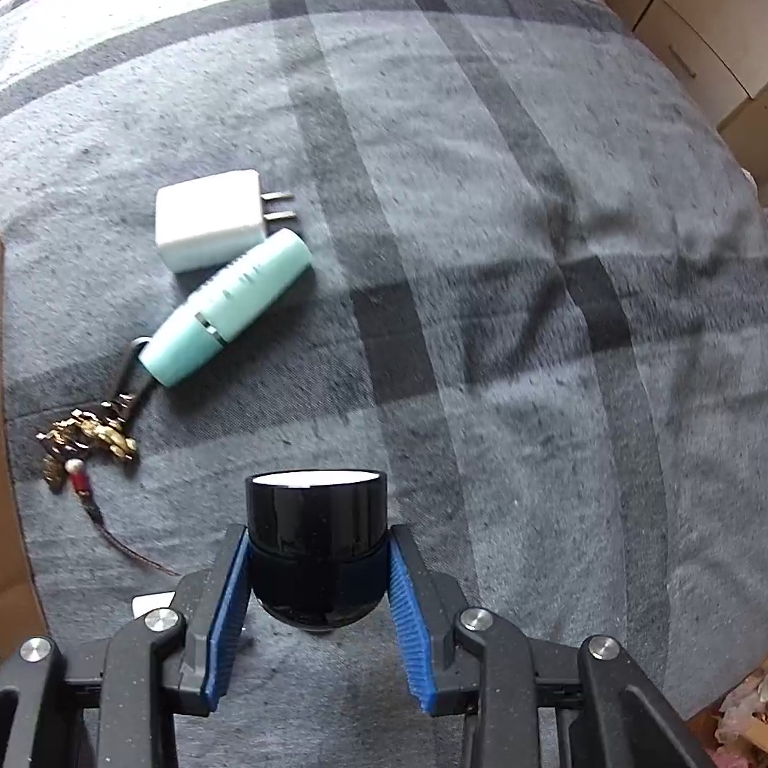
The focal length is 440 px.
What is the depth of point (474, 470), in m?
0.174
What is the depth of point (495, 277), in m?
0.183
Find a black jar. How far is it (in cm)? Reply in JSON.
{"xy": [314, 541], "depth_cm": 9.8}
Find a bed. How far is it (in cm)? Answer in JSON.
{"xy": [539, 286], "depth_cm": 18.3}
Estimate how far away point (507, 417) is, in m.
0.176
